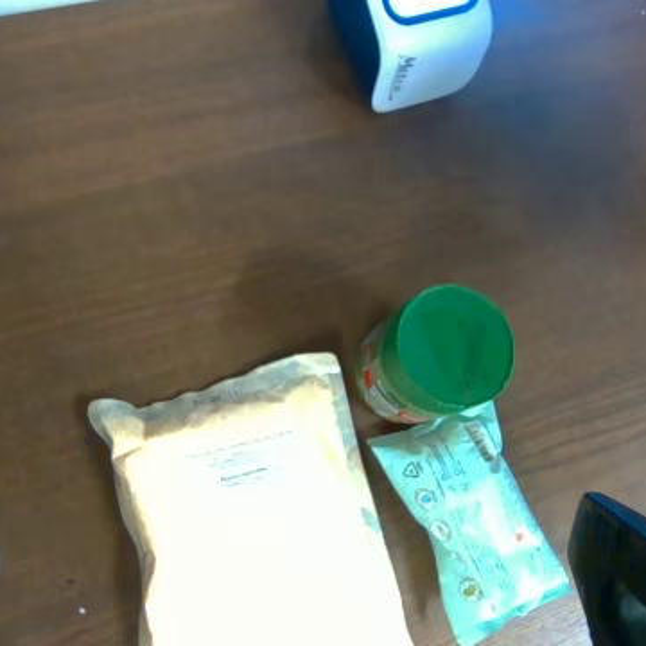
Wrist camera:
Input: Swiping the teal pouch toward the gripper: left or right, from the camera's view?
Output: Left
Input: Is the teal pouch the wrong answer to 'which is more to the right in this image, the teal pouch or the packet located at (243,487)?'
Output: No
